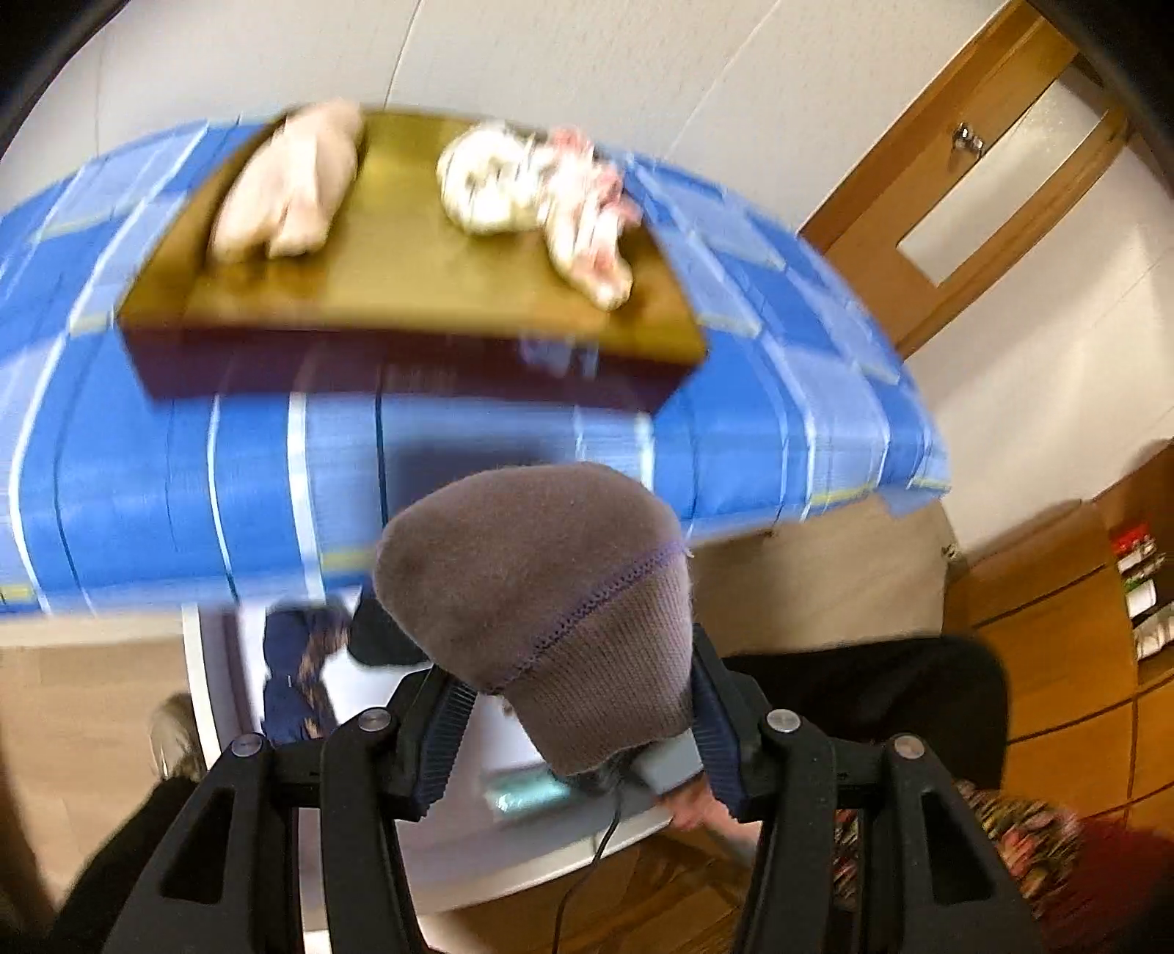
The straight-line distance between the brown knit hat near column 544, row 580 and the beige plush near column 294, row 183 is 25.7 cm.
A gripper closing on the brown knit hat needs an opening of about 5.6 cm.
From the lens, the brown knit hat is about 8.4 cm away.
The beige plush has a depth from the camera of 16.1 cm.
